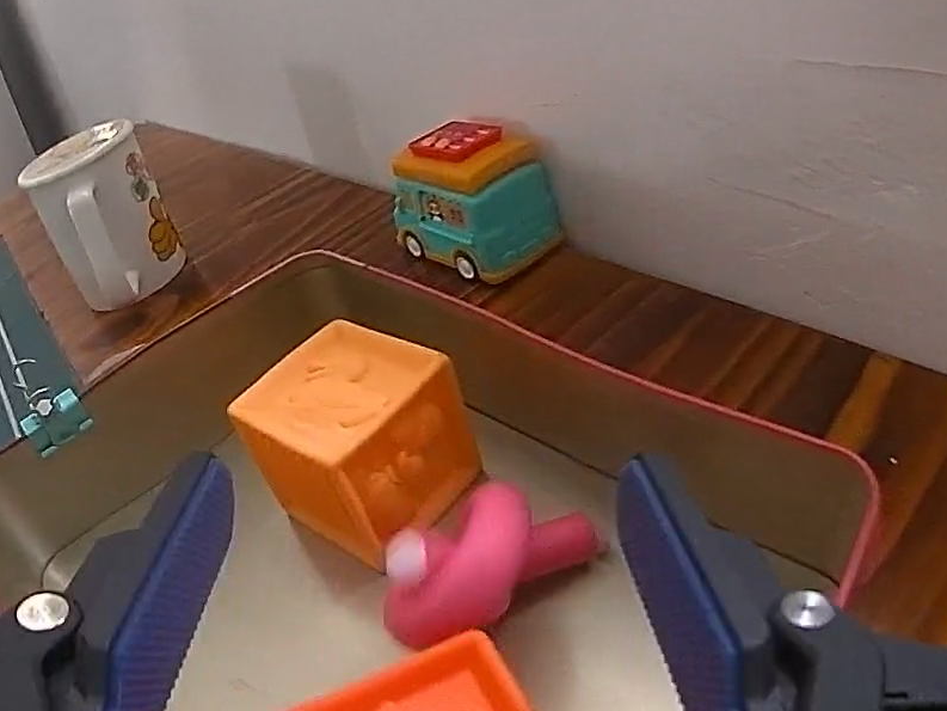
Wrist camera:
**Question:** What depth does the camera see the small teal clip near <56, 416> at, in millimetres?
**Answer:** Approximately 240 millimetres.

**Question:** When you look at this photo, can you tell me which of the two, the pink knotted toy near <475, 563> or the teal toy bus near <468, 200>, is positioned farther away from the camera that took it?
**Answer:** My answer is the teal toy bus.

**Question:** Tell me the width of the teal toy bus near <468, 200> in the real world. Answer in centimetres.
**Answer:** Probably around 8.4 centimetres.

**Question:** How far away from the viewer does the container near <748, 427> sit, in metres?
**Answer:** Its depth is about 0.157 metres.

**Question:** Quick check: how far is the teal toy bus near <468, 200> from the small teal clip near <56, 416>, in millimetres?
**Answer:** Roughly 198 millimetres.

